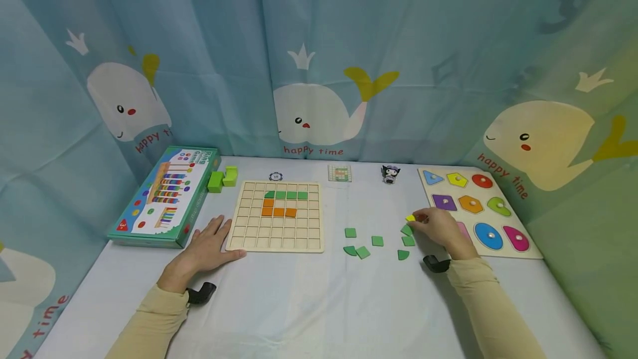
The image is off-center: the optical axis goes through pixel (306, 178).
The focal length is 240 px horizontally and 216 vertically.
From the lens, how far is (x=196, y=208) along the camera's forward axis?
0.585 metres

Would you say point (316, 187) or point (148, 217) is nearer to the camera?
point (148, 217)

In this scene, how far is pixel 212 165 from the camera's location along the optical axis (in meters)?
0.666

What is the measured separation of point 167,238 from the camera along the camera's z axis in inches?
19.52

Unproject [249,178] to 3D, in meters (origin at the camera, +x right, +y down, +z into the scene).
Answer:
(-0.164, -0.001, 0.676)

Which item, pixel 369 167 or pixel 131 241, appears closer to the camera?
pixel 131 241

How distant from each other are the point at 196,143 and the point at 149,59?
0.837 ft

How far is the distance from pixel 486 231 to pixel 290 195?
1.655ft

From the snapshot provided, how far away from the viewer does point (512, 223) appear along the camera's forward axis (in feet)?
2.025

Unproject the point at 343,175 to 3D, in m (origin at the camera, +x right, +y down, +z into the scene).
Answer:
(0.110, -0.013, 0.709)

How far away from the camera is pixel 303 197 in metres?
0.641

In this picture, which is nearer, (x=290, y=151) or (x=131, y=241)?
(x=131, y=241)

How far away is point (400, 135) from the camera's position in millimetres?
656

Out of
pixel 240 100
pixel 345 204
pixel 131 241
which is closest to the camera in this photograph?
pixel 131 241

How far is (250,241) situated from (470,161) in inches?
28.38

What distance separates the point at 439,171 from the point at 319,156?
37.5cm

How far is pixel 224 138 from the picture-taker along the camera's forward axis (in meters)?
0.677

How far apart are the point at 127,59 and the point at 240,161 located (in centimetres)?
39.8

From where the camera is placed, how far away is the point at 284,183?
26.44 inches

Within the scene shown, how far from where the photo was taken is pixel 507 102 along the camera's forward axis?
590 mm

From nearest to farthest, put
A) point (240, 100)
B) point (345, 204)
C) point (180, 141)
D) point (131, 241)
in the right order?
point (131, 241) < point (240, 100) < point (345, 204) < point (180, 141)

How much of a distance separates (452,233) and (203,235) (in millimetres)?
516

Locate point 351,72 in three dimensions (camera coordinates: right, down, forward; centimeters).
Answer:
(9.4, -25.0, 50.0)
